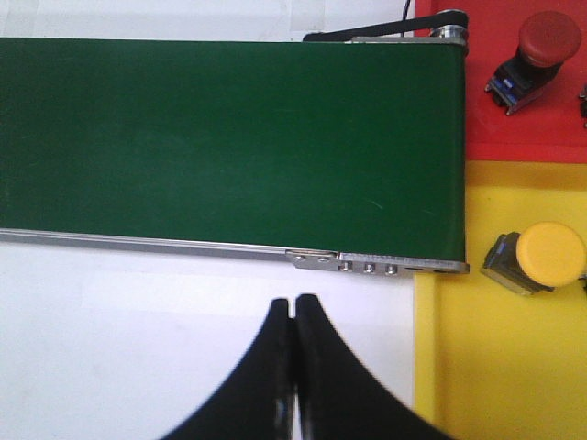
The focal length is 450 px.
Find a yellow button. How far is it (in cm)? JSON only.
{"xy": [551, 252], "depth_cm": 26.2}
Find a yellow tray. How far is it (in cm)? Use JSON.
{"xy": [502, 355], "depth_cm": 32.0}
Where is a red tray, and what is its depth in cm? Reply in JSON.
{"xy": [545, 132], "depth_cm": 35.7}
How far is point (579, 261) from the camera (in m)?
0.259
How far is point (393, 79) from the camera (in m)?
0.309
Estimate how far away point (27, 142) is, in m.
0.326
